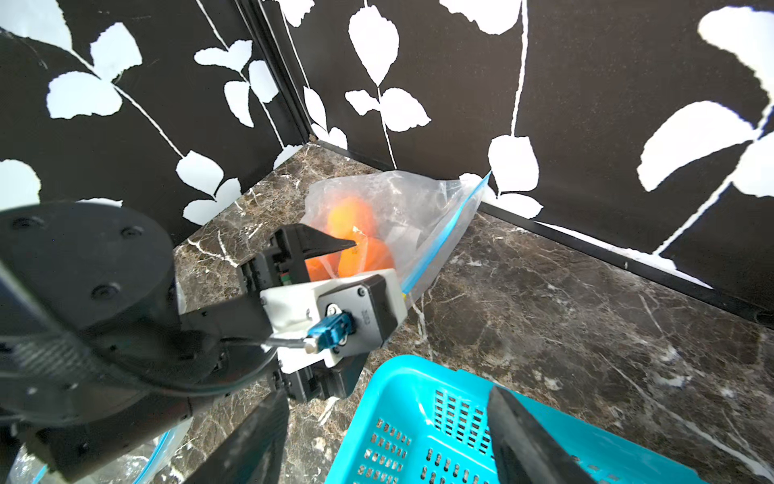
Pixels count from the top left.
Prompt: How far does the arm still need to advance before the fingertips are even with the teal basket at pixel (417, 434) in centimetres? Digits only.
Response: 10.4

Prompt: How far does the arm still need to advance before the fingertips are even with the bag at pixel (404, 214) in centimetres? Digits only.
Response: 38.3

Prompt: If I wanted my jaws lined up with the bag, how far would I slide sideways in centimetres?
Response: 3.3 to the right

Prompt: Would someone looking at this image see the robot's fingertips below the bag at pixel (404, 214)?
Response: yes

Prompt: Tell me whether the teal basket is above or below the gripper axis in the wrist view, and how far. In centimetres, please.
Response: 19.1 down

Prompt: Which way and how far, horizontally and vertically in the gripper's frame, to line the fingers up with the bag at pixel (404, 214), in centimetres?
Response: 3.3 to the right, then 7.3 down

